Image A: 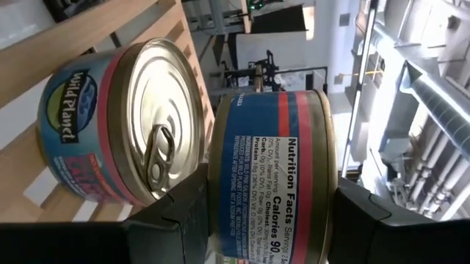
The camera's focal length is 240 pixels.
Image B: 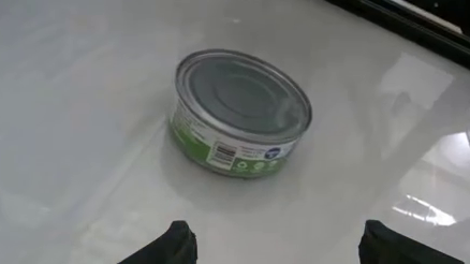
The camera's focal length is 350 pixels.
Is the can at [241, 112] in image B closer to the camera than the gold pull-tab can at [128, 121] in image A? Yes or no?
No.
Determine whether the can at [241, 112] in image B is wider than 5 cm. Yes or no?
Yes.
